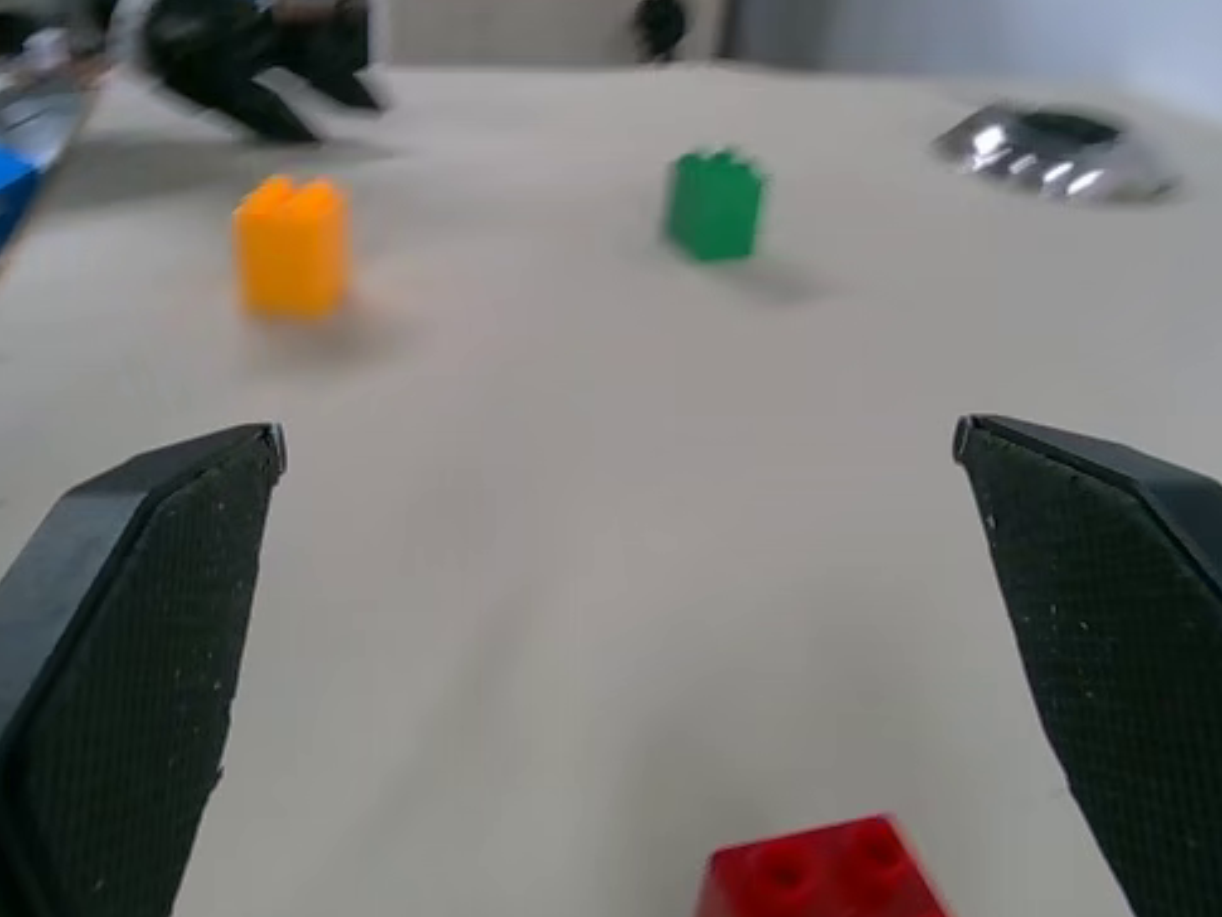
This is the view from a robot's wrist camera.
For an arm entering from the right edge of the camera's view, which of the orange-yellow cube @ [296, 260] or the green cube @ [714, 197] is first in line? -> the green cube
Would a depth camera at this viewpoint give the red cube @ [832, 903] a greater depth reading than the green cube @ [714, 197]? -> no
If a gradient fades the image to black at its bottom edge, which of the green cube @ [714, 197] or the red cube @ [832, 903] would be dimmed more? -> the red cube
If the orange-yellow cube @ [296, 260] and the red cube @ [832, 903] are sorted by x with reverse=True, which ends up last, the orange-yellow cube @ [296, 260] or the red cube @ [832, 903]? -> the orange-yellow cube
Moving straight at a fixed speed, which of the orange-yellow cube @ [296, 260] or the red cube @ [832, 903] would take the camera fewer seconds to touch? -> the red cube
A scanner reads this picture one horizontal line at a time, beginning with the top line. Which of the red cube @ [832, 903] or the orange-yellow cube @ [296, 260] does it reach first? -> the orange-yellow cube
